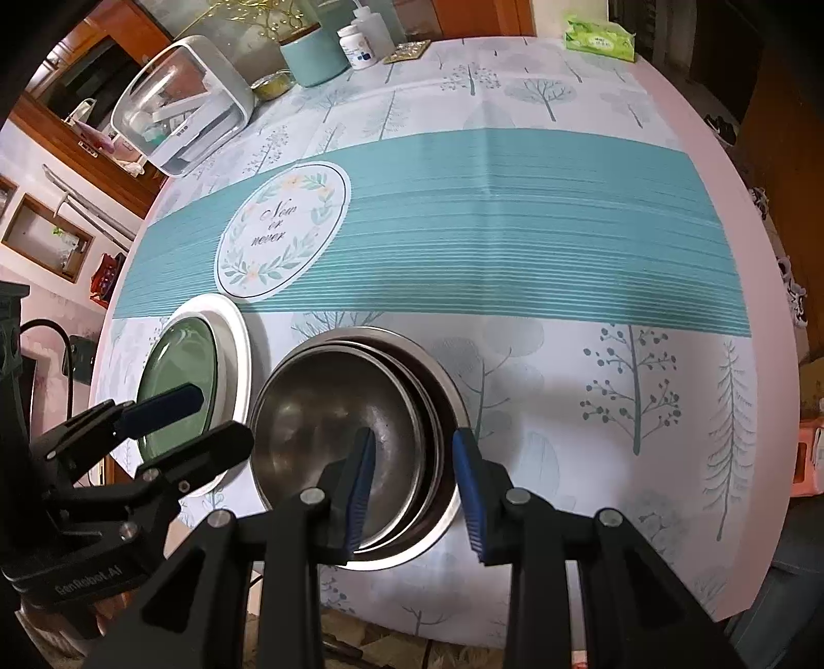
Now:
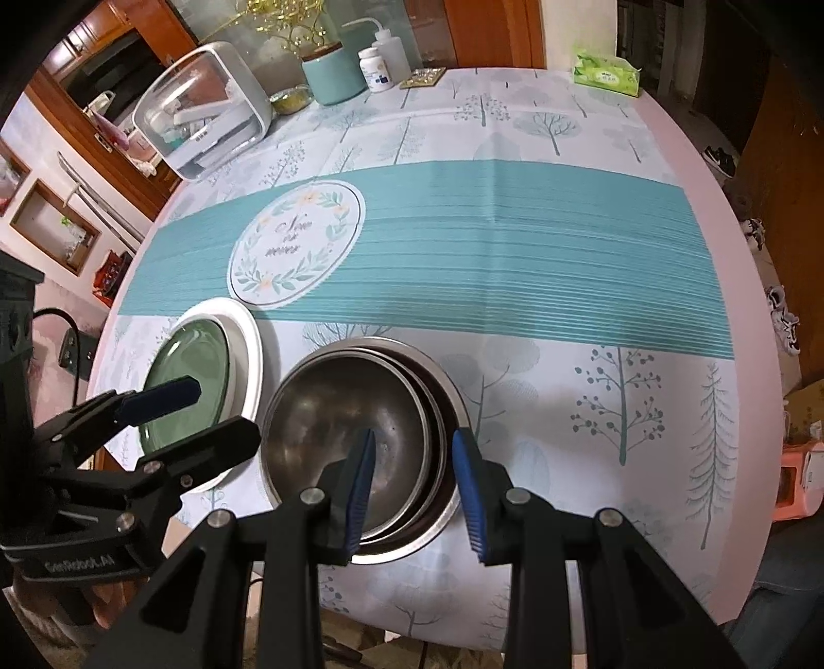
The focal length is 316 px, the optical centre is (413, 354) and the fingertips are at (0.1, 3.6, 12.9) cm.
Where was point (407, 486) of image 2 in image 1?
[404, 487]
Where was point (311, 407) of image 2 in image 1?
[296, 411]
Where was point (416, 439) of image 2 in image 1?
[409, 438]
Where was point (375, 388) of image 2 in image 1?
[362, 385]
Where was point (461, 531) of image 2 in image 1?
[462, 532]
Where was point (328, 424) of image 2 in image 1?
[313, 428]
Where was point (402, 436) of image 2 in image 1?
[396, 435]
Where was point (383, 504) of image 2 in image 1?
[381, 504]
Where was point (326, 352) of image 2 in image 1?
[310, 346]
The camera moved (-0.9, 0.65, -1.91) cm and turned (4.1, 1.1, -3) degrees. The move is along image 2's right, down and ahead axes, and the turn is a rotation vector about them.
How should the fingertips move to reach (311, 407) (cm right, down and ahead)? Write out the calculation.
Match in image 1: (296, 411)
Lens distortion: too large to triangulate
Depth by eye ≈ 19.2 cm
Right of the camera ≈ -6.5 cm
Down from the camera ≈ 3.4 cm
From the fingertips = (right, down, depth) - fingertips = (-6.5, 3.4, 19.2) - (0.1, 3.6, 12.9) = (-6.6, -0.2, 6.3) cm
If I closed now, would that point be between the fingertips? no
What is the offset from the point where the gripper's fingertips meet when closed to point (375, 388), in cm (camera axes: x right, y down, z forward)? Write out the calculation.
Match in image 1: (362, 385)
Lens distortion: small
Without the rotation = (362, 385) rotated by (-4.1, -1.1, 3) degrees = (353, 405)
Shift in x = 353 - 375 = -22 px
Pixels from centre = 353 - 413 = -60 px
Depth = (focal length × move right - pixels from centre × move ahead) / shift = (316 × (-0.9) - (-60) × (-1.91)) / (-22) = (-284.4 - 114.6) / (-22) = -399 / (-22) = 18.1 cm
Right of the camera = (x - centre x) × depth / focal length = (375 - 413) × 18.1 / 316 = -2.2 cm
Down from the camera = (y - centre y) × depth / focal length = (388 - 354) × 18.1 / 316 = 1.9 cm
From the fingertips = (right, down, depth) - fingertips = (-2.2, 1.9, 18.1) - (0.1, 3.6, 12.9) = (-2.3, -1.7, 5.2) cm
If I closed now, would that point be between the fingertips? no
